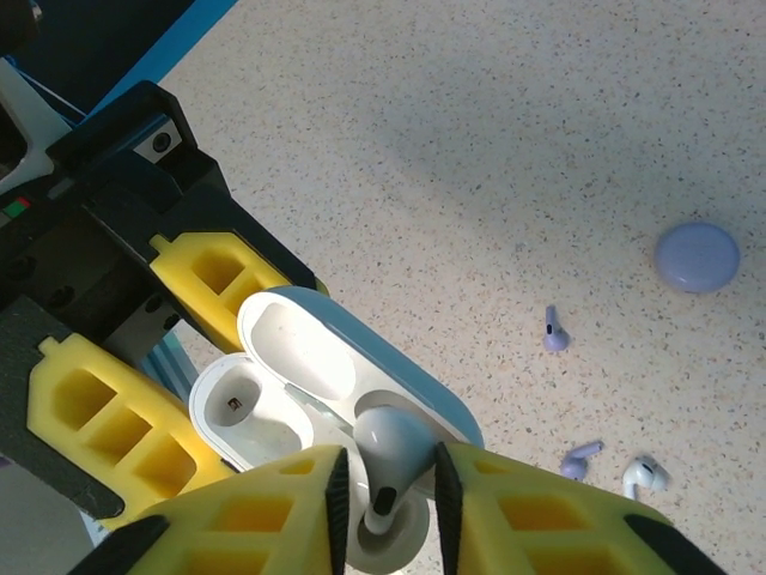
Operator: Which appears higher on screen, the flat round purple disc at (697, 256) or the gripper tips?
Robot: the flat round purple disc at (697, 256)
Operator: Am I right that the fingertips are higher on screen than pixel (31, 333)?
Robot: no
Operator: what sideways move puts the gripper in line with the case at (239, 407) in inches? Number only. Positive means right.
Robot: -1.4
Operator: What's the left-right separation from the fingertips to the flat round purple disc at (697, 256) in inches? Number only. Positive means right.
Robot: 8.1
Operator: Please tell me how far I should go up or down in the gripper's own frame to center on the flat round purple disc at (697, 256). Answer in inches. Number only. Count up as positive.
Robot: -1.7
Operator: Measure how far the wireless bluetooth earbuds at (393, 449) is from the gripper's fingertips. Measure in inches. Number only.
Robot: 0.3
